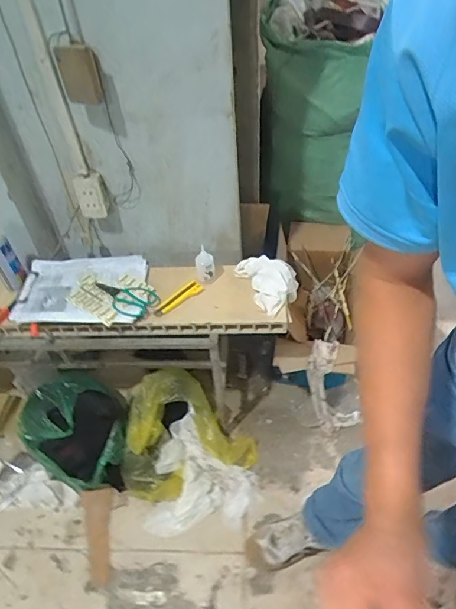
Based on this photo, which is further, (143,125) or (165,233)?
(165,233)

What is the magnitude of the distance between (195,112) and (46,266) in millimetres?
556

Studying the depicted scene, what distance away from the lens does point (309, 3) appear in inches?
60.19

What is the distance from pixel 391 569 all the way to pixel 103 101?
1064 mm

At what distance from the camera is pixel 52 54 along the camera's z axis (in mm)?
987

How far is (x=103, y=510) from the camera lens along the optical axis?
1.265 m

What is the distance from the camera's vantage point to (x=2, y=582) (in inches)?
44.12

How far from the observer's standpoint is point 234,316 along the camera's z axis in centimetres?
104.8

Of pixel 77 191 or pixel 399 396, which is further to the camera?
pixel 77 191

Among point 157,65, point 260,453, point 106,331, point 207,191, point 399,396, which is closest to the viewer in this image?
point 399,396

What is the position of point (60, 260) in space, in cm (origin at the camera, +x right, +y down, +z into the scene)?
(-46.1, -12.1, 118.3)

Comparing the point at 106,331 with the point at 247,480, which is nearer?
the point at 106,331

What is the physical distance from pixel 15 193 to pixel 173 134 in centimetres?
46.7

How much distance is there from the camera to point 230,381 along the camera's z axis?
4.793ft

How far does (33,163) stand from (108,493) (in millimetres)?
977

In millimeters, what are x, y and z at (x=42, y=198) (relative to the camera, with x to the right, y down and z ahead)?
(-558, -318, 1295)

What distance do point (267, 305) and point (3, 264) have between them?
0.653m

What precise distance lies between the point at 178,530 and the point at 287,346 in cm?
59.7

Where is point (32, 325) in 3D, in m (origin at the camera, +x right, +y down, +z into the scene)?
(-0.468, 0.050, 1.026)

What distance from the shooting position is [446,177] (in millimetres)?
276

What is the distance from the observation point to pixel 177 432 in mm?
1281

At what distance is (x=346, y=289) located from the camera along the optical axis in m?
1.433

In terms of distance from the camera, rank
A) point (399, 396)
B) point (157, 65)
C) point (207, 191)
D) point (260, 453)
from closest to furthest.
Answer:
point (399, 396), point (157, 65), point (207, 191), point (260, 453)
